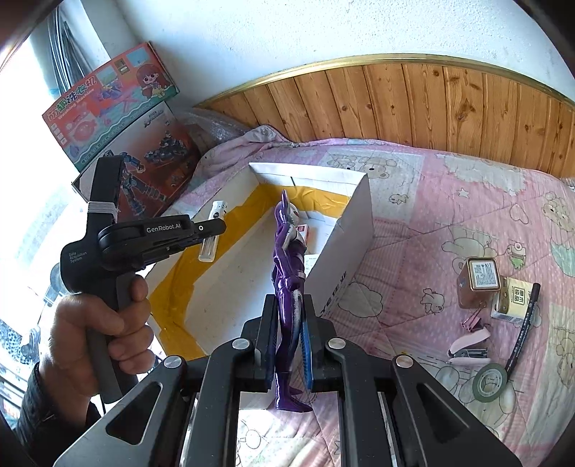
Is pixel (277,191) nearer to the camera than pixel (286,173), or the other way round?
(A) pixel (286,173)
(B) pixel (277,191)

A

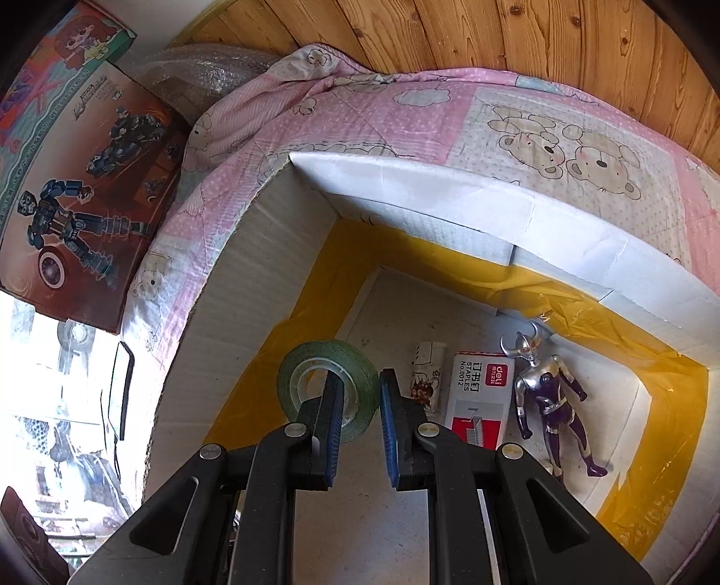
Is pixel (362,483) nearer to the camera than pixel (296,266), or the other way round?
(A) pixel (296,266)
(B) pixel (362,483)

A

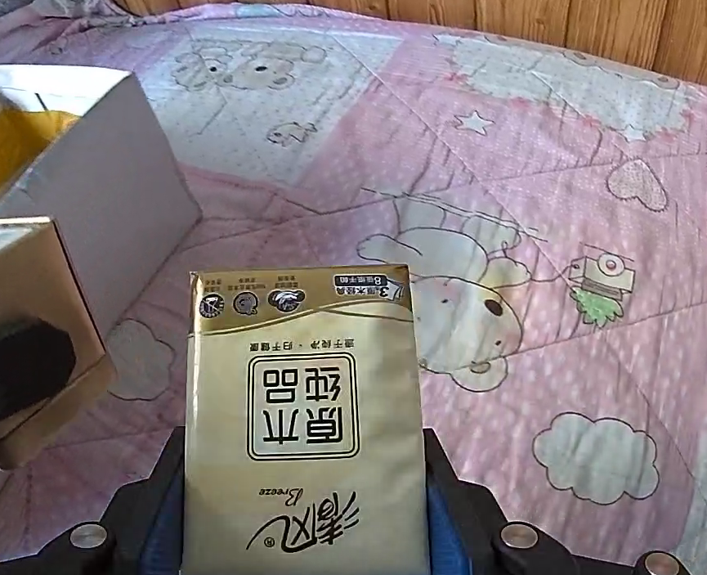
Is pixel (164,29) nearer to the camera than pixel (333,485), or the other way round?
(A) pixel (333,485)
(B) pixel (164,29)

A

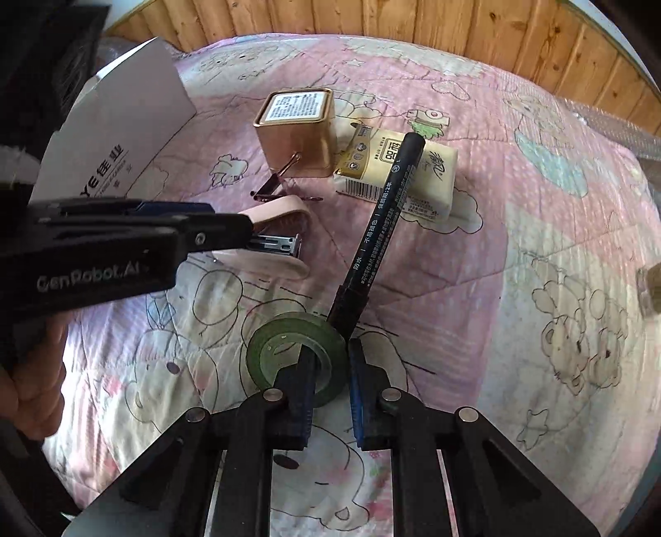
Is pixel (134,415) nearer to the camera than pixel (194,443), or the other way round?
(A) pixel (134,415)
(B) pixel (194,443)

B

